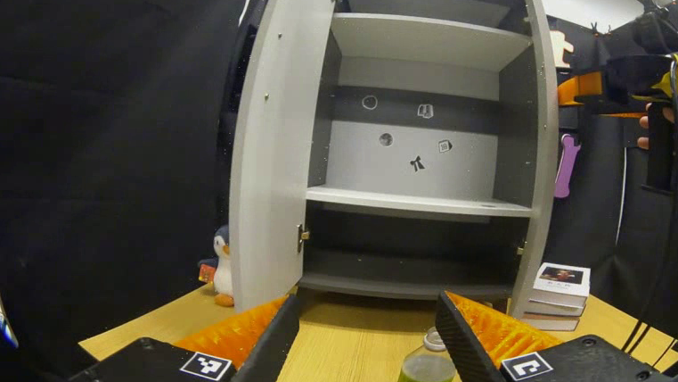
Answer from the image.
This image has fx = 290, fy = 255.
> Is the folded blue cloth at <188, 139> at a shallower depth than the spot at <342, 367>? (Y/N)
Not in frame.
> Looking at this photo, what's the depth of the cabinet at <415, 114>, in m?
0.717
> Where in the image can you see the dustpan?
No dustpan in this image.
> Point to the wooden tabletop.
<335, 374>
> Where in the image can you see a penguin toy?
<219, 267>
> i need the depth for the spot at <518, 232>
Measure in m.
0.493
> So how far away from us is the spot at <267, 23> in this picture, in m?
0.268
